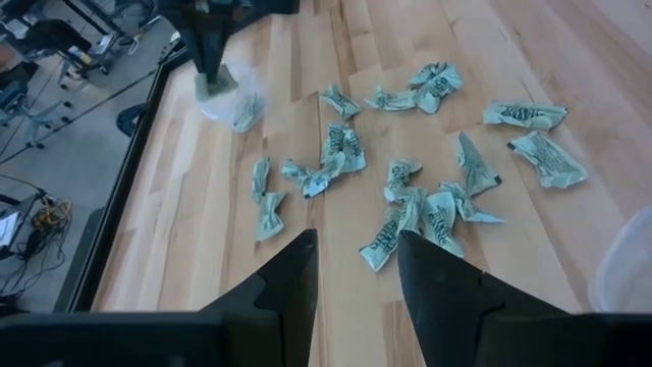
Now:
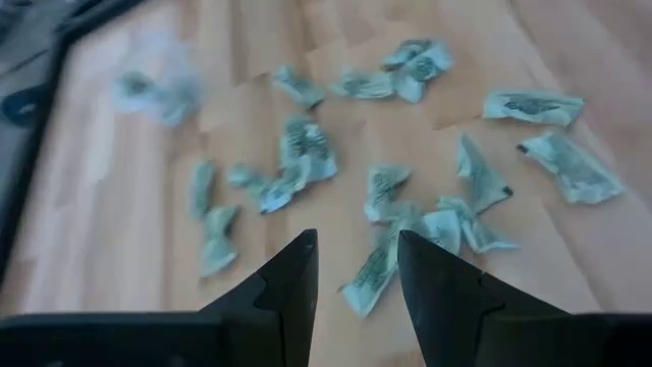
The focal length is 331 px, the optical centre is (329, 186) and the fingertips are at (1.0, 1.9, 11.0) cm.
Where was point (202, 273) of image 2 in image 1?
[257, 239]
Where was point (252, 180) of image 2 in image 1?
[298, 172]
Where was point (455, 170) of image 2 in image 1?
[457, 163]
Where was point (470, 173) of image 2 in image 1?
[464, 164]
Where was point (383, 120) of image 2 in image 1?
[405, 127]
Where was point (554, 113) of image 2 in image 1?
[539, 119]
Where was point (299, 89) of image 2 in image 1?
[341, 103]
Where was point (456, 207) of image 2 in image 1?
[453, 189]
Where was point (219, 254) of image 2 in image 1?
[270, 226]
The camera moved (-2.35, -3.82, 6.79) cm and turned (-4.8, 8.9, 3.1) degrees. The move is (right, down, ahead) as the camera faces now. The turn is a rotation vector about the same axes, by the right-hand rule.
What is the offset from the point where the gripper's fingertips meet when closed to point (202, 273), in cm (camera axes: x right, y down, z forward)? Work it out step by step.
Match in image 1: (257, 239)
Lens distortion: small
Corrected for the turn = (257, 239) rotated by (4.8, -8.9, -3.1) degrees = (204, 218)
Shift in y = 218 - 273 = -55 px
Pixels from centre = 218 - 186 = 32 px
Depth = (focal length * move down - pixels from centre * move ahead) / shift = (331 * (-3.82) - 32 * 6.79) / (-55) = (-1264.42 - 217.28) / (-55) = -1481.7 / (-55) = 26.9 cm
Right of the camera = (x - centre x) * depth / focal length = (202 - 329) * 26.9 / 331 = -10.3 cm
Down from the camera = (y - centre y) * depth / focal length = (273 - 186) * 26.9 / 331 = 7.1 cm
Offset = (right, down, depth) - fingertips = (-10.3, 7.1, 26.9) - (1.0, 1.9, 11.0) = (-11.3, 5.2, 15.9) cm
Would the fingertips close on that exact spot? no
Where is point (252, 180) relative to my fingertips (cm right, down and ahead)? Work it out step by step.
Match in image 1: (298, 172)
Lens distortion: small
Corrected for the turn = (298, 172) rotated by (4.8, -8.9, -3.1) degrees = (243, 146)
Shift in y = 146 - 180 = -34 px
Pixels from centre = 146 - 186 = -40 px
Depth = (focal length * move down - pixels from centre * move ahead) / shift = (331 * (-3.82) - (-40) * 6.79) / (-34) = (-1264.42 - (-271.6)) / (-34) = -992.82 / (-34) = 29.2 cm
Right of the camera = (x - centre x) * depth / focal length = (252 - 329) * 29.2 / 331 = -6.8 cm
Down from the camera = (y - centre y) * depth / focal length = (180 - 186) * 29.2 / 331 = -0.5 cm
Offset = (right, down, depth) - fingertips = (-6.8, -0.5, 29.2) - (1.0, 1.9, 11.0) = (-7.8, -2.4, 18.2) cm
Would the fingertips close on that exact spot? no
